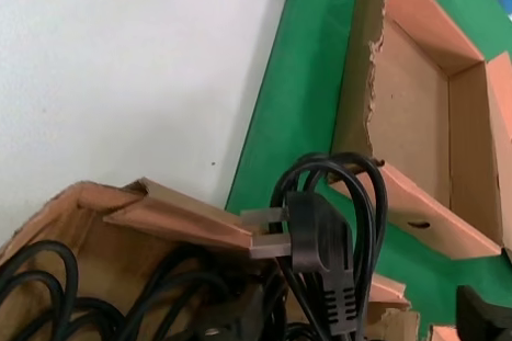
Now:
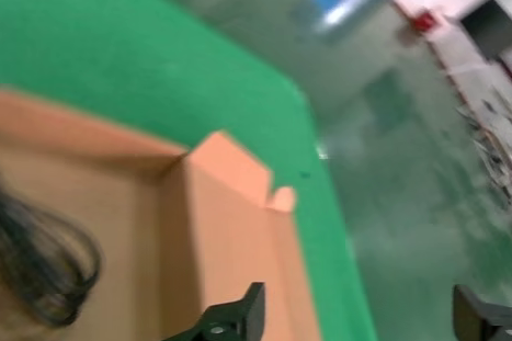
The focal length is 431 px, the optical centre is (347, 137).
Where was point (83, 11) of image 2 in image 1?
out of view
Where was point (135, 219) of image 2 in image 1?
[438, 101]
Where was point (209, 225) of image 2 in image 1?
[496, 124]
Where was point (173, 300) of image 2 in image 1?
[466, 170]
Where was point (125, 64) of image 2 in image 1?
out of view
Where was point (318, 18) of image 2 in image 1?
[507, 13]
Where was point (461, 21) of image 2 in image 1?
out of view
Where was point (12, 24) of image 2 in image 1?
out of view
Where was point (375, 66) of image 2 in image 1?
out of view
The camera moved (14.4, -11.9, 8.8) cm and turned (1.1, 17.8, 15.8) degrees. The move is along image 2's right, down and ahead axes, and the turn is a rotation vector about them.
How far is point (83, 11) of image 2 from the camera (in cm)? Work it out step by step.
Same point in image 1: out of view, so can't triangulate
Estimated depth ≈ 52.9 cm
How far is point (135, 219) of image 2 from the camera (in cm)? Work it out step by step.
Same point in image 1: (438, 101)
Lens distortion: small
With the camera's turn undone = (438, 101) rotated by (-1.1, -17.8, -15.8) degrees = (292, 105)
Parallax in x = 292 − 135 = 157 px
Pixels from centre = 292 − 347 = -55 px
Depth = (focal length × move right − pixels from centre × move ahead) / parallax = (431 × 14.4 − (-55) × 8.8) / 157 = (6206.4 − (-484)) / 157 = 6690.4 / 157 = 42.6 cm
